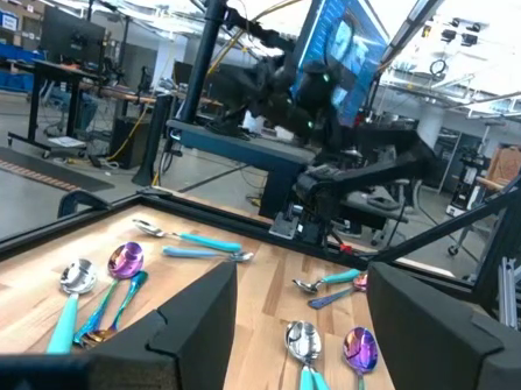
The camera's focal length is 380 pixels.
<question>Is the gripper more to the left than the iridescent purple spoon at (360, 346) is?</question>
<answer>yep</answer>
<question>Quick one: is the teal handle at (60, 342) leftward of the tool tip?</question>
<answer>yep</answer>
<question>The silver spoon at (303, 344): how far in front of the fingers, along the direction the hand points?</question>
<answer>~25.9 centimetres</answer>
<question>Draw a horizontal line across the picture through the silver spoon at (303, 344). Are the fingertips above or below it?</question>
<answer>above</answer>
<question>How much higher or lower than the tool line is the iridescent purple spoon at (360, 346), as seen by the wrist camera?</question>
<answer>down by 25.2 centimetres</answer>
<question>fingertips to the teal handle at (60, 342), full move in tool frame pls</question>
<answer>left by 20.0 centimetres, down by 17.2 centimetres and forward by 18.1 centimetres</answer>
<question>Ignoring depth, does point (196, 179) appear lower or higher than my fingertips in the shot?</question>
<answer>higher</answer>
